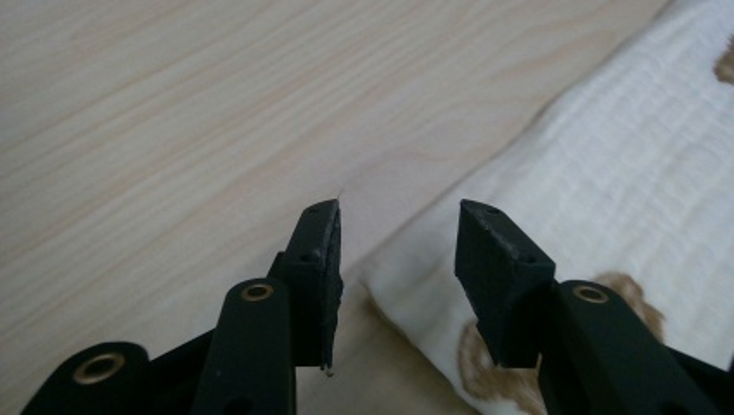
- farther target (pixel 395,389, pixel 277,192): Pixel 277,192.
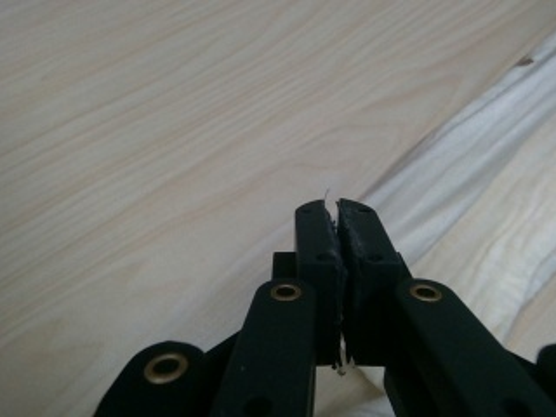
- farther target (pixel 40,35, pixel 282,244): Pixel 40,35.
